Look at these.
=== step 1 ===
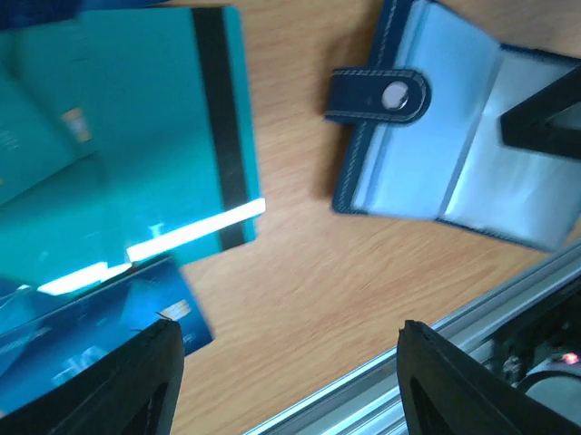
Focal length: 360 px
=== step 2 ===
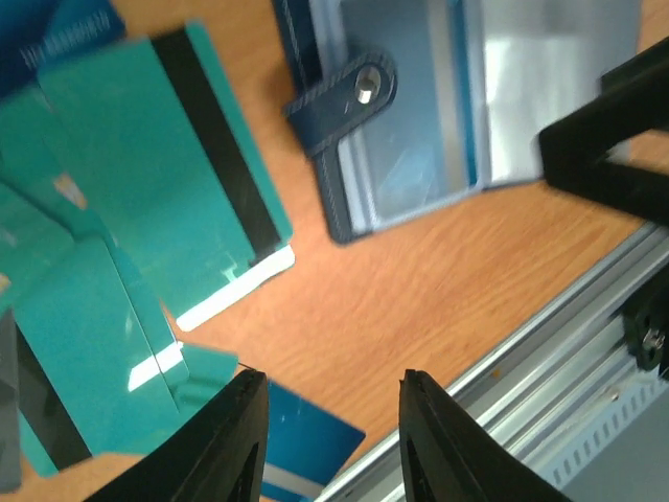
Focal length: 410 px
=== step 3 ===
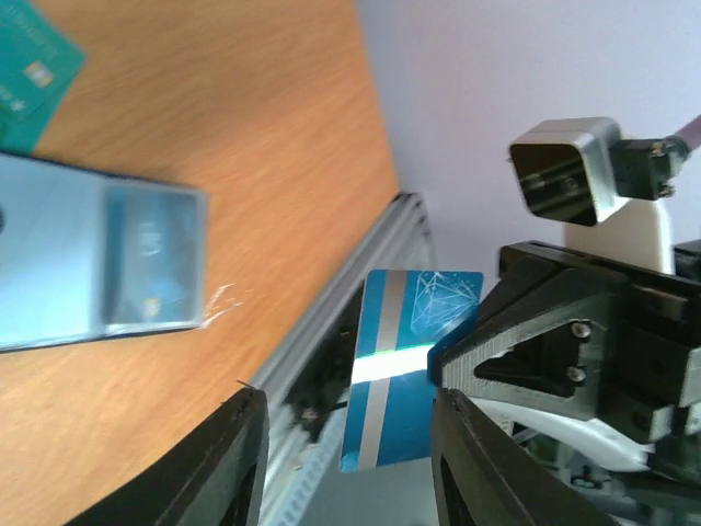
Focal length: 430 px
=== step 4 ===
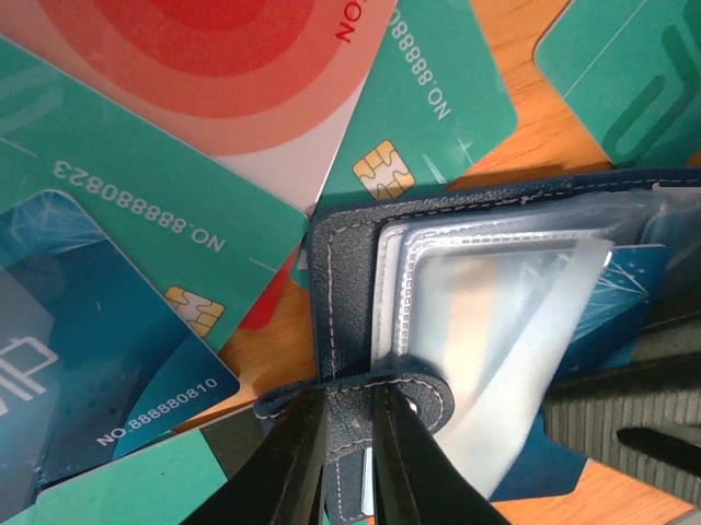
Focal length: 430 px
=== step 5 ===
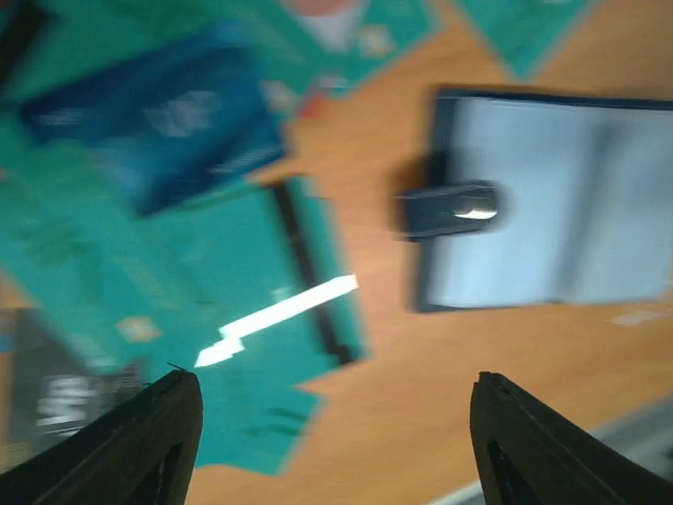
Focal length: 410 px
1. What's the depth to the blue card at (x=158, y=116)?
0.150 m
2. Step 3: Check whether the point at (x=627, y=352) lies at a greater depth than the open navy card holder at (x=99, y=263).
nope
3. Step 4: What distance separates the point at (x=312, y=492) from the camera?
0.079 m
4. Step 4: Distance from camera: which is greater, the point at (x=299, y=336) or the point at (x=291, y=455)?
the point at (x=299, y=336)
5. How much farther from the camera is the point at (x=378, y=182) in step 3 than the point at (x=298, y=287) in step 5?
0.394 m
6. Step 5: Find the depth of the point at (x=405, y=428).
0.228 m
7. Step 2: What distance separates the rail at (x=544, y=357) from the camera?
0.266 m
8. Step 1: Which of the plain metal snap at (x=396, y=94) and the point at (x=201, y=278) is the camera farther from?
the point at (x=201, y=278)
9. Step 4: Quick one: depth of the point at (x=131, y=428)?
0.089 m
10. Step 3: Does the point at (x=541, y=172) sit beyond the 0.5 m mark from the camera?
nope
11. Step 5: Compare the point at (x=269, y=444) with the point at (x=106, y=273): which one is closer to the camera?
the point at (x=106, y=273)
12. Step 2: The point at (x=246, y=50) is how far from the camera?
0.145 m
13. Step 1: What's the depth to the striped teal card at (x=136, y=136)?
0.130 m
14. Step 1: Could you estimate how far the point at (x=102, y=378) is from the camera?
0.063 m
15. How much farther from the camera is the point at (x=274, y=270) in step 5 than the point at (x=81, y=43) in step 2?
0.056 m
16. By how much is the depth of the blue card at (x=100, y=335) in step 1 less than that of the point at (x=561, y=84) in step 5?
0.035 m
